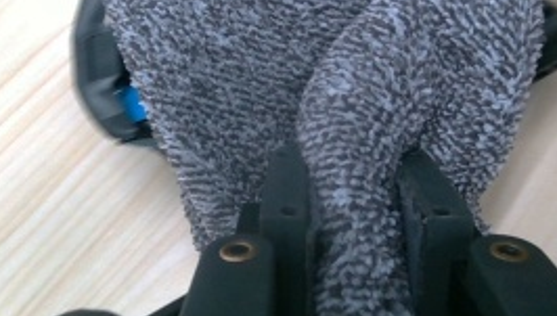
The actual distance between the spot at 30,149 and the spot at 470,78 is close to 6.3 in.
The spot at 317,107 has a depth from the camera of 3.3 in.
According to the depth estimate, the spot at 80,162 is 6.8 in from the camera.
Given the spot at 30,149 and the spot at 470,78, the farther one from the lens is the spot at 30,149.
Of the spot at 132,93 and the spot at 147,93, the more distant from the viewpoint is the spot at 132,93.
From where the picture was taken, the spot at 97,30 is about 5.9 in away.
